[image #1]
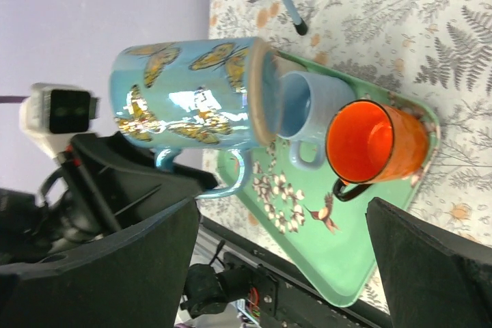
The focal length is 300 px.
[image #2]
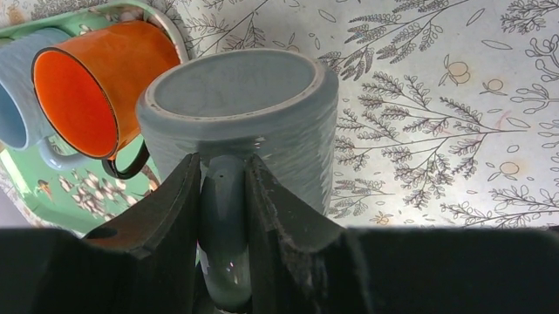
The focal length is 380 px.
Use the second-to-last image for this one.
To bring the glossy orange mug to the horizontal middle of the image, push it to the left.
